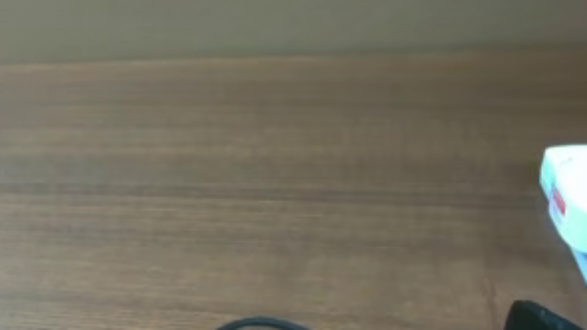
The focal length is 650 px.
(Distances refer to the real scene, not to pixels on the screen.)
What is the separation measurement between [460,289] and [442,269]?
0.64 inches

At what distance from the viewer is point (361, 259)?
0.378 meters

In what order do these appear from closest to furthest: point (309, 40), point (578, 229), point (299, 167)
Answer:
1. point (578, 229)
2. point (299, 167)
3. point (309, 40)

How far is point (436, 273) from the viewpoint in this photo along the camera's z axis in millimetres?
368

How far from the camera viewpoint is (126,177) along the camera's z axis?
45.2 cm

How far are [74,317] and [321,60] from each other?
0.349 metres

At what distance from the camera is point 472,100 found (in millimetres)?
528

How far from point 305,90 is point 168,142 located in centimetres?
13.3

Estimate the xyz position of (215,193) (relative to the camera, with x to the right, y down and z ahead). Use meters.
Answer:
(-0.053, 0.019, 0.433)

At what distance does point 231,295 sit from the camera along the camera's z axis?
35.5 centimetres

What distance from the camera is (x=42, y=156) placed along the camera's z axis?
478mm

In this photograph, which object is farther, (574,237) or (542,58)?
(542,58)

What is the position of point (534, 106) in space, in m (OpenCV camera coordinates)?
(0.178, -0.046, 0.518)

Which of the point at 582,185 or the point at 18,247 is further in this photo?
the point at 18,247

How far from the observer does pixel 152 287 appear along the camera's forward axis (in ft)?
1.179

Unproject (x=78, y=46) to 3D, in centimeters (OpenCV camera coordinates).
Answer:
(-21.7, -11.9, 62.3)

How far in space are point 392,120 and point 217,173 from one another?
144mm

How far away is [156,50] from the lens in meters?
0.624

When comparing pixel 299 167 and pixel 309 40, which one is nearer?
pixel 299 167

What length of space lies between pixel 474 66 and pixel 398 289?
0.933ft

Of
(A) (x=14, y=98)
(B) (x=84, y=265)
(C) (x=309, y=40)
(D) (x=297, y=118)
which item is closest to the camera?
(B) (x=84, y=265)

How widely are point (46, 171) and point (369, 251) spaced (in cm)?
23.9

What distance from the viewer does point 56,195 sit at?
435 millimetres
